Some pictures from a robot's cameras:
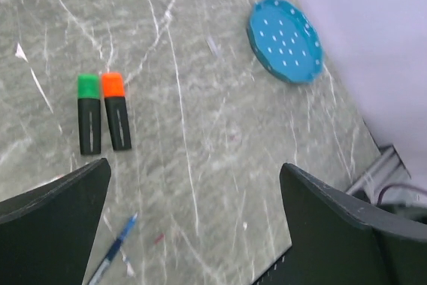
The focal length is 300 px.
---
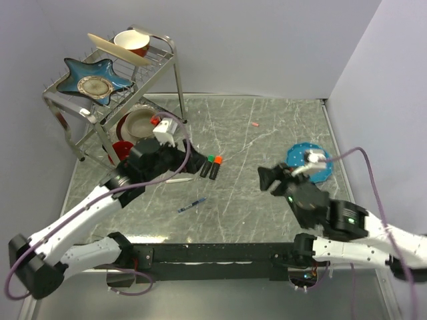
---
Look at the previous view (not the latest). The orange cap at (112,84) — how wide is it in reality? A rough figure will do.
3 centimetres.
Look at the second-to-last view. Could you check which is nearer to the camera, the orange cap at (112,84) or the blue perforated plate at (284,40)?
The orange cap.
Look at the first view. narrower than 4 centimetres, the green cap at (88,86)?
Yes.
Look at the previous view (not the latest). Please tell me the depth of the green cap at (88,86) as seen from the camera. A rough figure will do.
37 centimetres.
